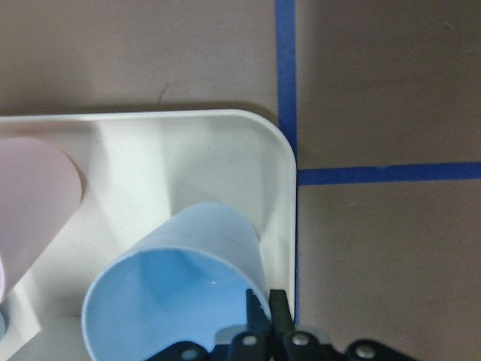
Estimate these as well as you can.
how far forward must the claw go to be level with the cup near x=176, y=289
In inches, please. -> Close to 1.5 in.
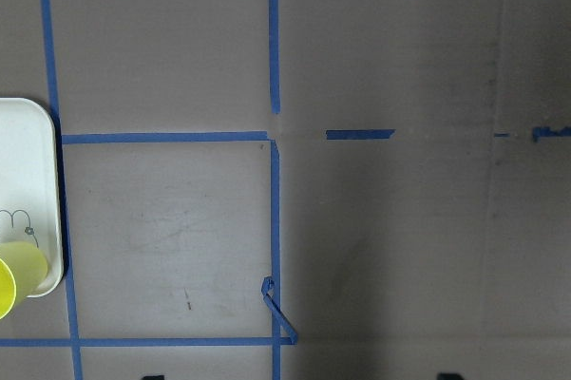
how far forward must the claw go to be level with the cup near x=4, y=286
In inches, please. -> Close to 12.5 in.
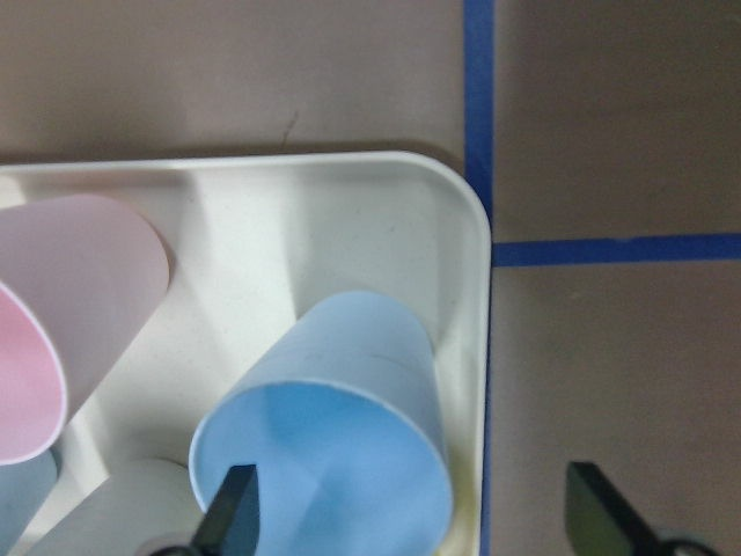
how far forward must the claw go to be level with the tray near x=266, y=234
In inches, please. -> Close to 2.4 in.
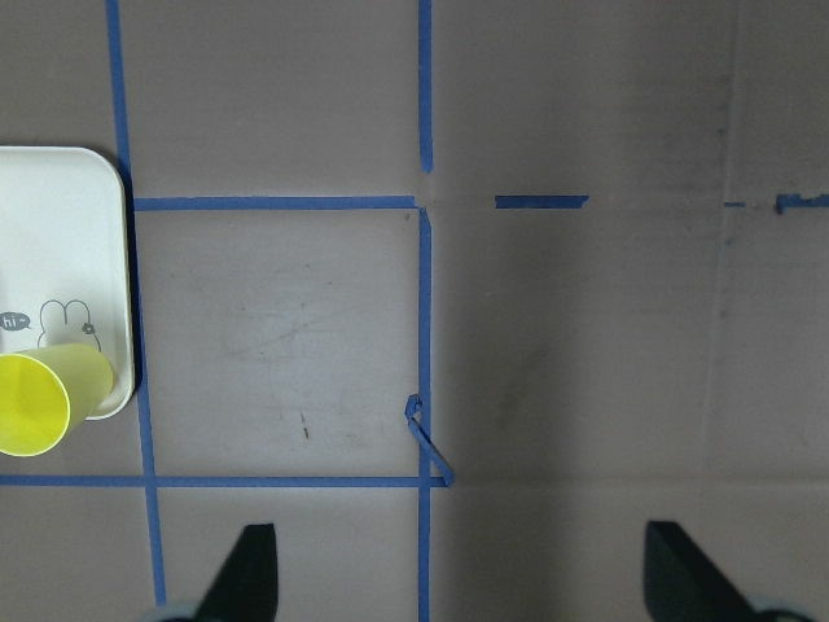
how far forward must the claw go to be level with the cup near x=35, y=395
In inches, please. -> Close to 12.3 in.
